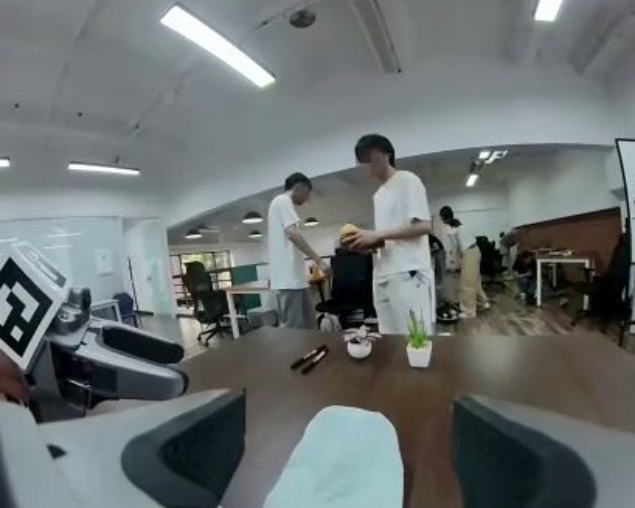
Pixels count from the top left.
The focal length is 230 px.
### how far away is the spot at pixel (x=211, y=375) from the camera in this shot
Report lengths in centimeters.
55.6cm

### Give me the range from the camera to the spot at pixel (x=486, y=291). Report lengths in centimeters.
383.0cm

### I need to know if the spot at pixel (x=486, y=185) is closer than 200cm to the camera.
No

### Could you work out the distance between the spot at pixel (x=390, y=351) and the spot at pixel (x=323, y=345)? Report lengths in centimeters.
20.1cm

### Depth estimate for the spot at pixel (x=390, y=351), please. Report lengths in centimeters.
56.1cm

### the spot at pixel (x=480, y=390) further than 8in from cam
Yes

